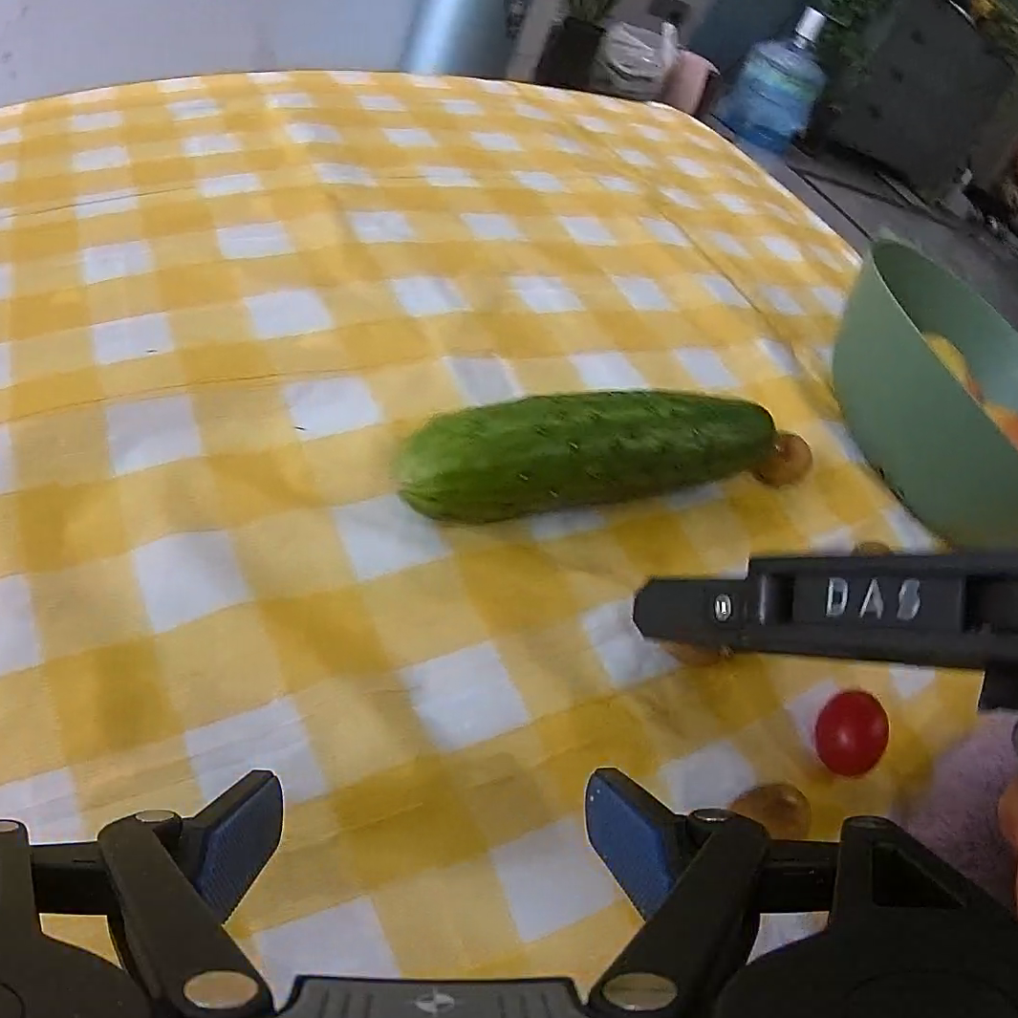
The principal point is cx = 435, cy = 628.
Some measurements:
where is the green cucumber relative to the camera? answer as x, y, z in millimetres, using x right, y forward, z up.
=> 46, 212, 48
